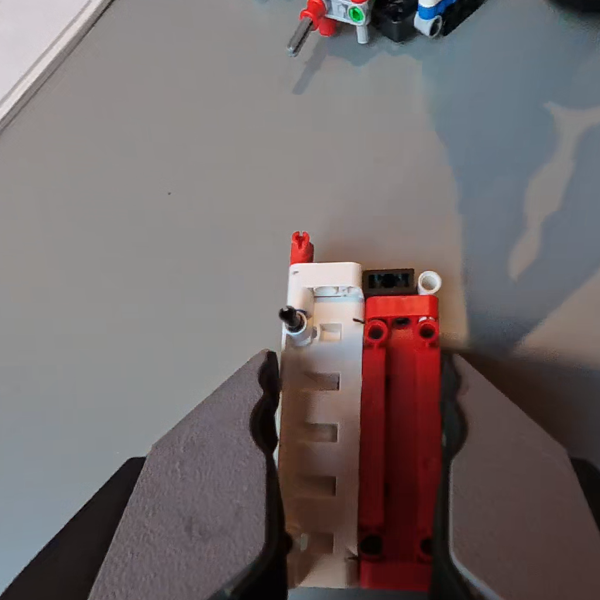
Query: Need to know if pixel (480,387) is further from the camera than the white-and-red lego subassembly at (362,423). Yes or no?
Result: no
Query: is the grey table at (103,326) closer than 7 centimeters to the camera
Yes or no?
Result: no
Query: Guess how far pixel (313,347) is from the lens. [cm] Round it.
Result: Roughly 15 centimeters.
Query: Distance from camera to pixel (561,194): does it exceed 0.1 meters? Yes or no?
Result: yes
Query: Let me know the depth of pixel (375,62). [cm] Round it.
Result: About 21 centimeters from the camera.
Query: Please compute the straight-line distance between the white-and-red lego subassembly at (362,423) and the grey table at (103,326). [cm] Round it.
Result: approx 10 centimeters
